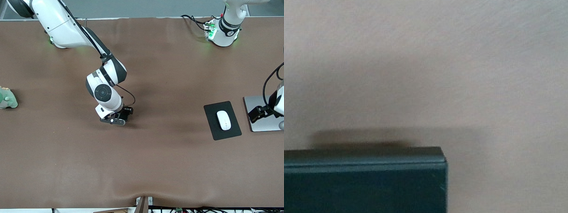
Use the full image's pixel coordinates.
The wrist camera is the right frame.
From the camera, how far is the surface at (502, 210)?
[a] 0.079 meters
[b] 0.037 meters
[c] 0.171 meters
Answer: c
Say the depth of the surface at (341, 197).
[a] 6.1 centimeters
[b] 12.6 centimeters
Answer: b
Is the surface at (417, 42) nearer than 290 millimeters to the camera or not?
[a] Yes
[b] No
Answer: a
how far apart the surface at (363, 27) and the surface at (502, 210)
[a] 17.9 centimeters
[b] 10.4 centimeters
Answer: b
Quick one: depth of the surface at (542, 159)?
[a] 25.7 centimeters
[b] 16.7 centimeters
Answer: b
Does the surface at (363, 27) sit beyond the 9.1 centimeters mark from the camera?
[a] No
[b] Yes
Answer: b
